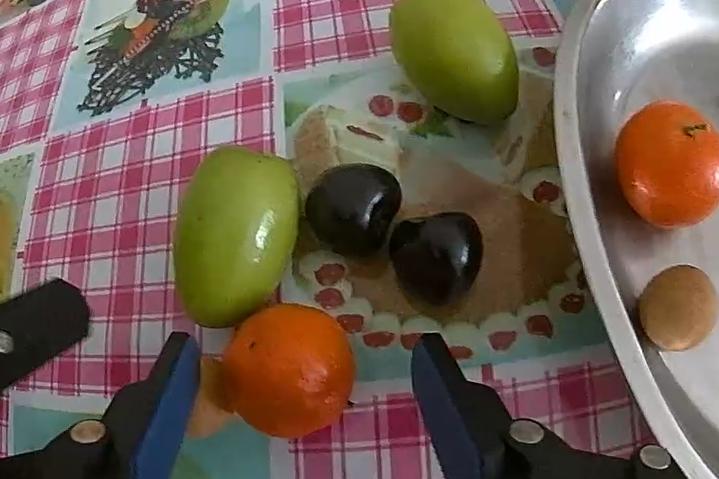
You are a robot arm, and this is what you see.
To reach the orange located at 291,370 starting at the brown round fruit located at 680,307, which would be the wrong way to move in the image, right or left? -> right
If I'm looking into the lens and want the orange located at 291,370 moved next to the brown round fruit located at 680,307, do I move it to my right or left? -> left
